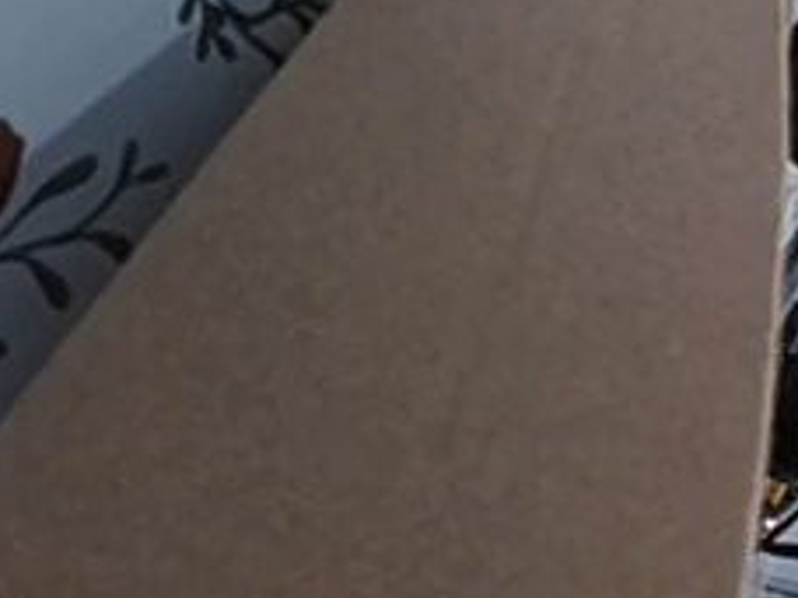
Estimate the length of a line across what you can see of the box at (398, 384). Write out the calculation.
Real span ≈ 5.4 cm
Edge pixels: (53, 361), (769, 409)
Apparent span = √((769 - 53)² + (409 - 361)²) = 718 px
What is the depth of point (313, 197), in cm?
10.7
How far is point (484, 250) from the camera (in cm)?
9.9
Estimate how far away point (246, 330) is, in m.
0.093
